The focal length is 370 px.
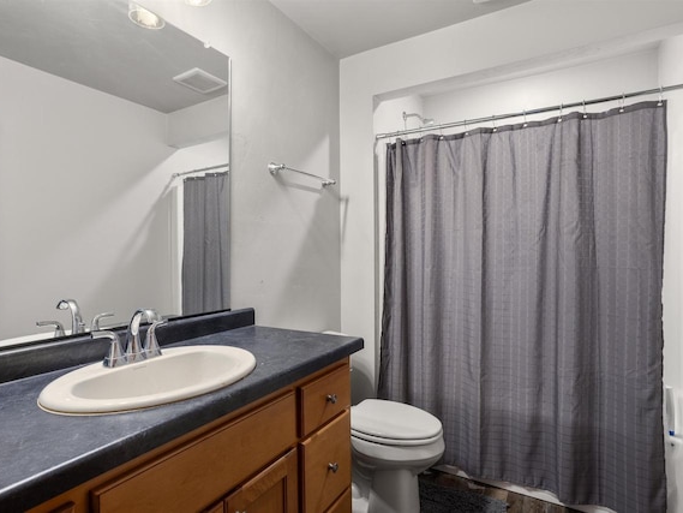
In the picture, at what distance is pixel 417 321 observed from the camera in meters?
2.10

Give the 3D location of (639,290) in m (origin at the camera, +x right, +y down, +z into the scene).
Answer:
(1.31, 0.15, 1.60)

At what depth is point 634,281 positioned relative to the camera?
5.29ft

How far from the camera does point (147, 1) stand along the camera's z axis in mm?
1321

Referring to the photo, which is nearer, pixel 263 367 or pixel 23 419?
pixel 23 419

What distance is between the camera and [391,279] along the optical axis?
218cm

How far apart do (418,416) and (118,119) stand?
5.55 ft

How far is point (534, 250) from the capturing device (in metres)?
1.82

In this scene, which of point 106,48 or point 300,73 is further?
point 300,73

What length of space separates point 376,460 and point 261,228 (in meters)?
1.14

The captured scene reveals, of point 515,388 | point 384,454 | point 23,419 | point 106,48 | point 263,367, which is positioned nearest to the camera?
point 23,419

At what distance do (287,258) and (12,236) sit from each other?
1088mm

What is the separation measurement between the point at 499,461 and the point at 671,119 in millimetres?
1959

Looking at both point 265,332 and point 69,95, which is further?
point 265,332

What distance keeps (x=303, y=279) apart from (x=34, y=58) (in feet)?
4.41

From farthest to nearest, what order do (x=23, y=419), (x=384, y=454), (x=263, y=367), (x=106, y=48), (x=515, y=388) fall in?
1. (x=515, y=388)
2. (x=384, y=454)
3. (x=106, y=48)
4. (x=263, y=367)
5. (x=23, y=419)

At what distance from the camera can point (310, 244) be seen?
207 cm

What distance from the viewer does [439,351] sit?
2.05m

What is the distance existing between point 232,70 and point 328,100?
75cm

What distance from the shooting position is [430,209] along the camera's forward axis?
206 centimetres

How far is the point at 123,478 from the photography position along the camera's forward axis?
2.11 ft

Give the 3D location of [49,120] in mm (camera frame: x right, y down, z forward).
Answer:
(-826, -384, 1063)

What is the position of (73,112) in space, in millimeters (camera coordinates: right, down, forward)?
(-794, -427, 1113)
